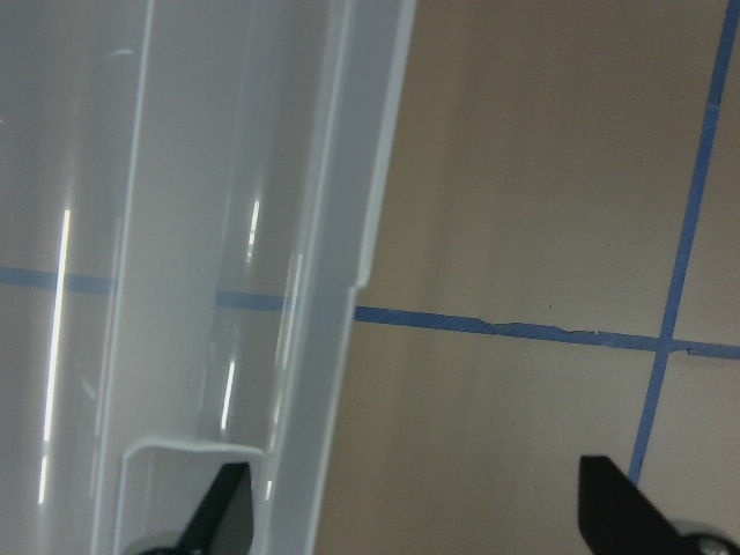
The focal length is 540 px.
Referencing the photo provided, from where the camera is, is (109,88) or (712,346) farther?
(712,346)

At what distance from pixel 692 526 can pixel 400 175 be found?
346 millimetres

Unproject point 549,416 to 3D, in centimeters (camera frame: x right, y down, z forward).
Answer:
(12.3, 9.7, 37.3)

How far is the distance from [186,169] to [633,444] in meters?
0.35

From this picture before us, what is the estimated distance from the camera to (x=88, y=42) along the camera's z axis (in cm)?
29.5

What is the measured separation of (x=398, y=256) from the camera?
339 mm

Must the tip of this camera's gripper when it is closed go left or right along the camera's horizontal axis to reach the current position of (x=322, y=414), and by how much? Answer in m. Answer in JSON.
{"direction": "left", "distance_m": 0.045}

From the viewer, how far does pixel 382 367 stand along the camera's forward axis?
13.81 inches

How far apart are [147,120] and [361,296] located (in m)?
0.16

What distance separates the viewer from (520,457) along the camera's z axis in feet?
1.23

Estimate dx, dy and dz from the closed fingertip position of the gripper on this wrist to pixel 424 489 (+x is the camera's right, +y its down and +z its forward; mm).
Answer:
(24, 89, 210)

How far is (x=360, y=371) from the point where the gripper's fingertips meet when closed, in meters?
0.19

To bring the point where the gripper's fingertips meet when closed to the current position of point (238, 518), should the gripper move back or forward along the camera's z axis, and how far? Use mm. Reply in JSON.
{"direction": "back", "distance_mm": 29}

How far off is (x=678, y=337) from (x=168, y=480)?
0.36 m

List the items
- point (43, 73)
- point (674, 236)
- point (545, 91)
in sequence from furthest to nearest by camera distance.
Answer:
point (674, 236), point (545, 91), point (43, 73)

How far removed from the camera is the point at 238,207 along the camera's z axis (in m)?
0.32

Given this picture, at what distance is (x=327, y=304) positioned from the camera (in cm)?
33.9

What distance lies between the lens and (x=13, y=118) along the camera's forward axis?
0.30 meters

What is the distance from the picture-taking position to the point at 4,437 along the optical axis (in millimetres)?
328

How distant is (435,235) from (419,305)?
0.05 metres

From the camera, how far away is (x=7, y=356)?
320 mm

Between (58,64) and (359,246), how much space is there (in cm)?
19.6

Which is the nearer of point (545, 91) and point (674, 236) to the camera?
point (545, 91)

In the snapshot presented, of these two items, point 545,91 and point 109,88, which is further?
point 545,91

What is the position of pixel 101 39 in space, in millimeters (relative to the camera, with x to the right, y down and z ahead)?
(-150, -131, 296)

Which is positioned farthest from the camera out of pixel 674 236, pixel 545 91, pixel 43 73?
pixel 674 236

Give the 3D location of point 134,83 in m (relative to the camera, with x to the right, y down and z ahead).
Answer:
(-0.134, -0.109, 0.302)
